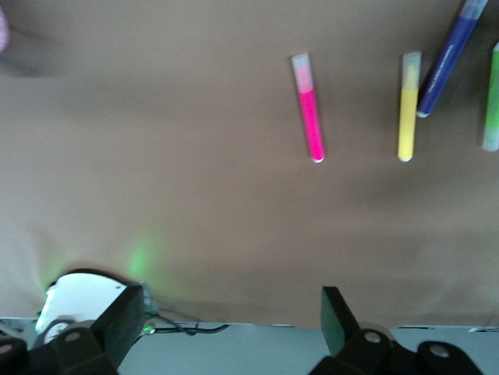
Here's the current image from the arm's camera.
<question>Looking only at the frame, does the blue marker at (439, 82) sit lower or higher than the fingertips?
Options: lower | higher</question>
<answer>higher</answer>
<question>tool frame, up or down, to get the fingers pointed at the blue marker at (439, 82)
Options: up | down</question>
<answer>up</answer>
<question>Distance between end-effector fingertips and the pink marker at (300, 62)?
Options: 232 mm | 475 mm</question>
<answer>232 mm</answer>
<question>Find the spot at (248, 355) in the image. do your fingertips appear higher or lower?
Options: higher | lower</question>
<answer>higher</answer>
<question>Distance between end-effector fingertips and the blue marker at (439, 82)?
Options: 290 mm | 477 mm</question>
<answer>290 mm</answer>
